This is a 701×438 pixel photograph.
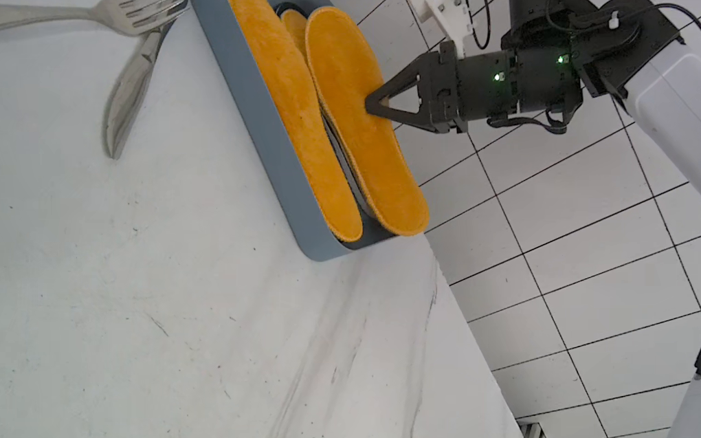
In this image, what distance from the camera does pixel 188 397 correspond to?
280 mm

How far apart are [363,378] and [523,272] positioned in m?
0.30

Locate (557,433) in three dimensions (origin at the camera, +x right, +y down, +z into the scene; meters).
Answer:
(0.303, 0.292, 0.619)

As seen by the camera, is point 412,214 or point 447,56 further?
point 412,214

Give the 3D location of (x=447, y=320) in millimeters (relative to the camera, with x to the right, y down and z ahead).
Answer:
(126, 123, 575)

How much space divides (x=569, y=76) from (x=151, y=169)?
33.1 cm

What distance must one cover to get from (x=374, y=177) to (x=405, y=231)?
0.197 ft

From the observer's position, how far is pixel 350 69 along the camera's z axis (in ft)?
1.64

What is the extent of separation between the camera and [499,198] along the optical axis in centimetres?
59.9

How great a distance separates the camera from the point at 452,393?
51.2 centimetres

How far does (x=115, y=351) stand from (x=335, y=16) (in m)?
0.37

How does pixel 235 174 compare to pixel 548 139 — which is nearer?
pixel 235 174

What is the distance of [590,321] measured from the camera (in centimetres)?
57.1

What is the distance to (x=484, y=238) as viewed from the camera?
61.8cm

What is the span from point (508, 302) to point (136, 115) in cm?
49.0

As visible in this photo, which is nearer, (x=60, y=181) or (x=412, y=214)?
(x=60, y=181)

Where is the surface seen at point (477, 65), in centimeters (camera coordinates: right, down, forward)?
(11.1, -12.1, 41.0)

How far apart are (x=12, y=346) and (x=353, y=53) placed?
388mm

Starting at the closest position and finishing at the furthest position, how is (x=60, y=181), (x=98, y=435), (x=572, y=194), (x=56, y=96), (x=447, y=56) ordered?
(x=98, y=435)
(x=60, y=181)
(x=56, y=96)
(x=447, y=56)
(x=572, y=194)

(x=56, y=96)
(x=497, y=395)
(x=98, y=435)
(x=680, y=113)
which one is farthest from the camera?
(x=497, y=395)

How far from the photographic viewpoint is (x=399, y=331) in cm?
48.2

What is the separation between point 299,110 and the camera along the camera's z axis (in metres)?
0.42

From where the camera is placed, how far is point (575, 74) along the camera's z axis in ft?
1.28
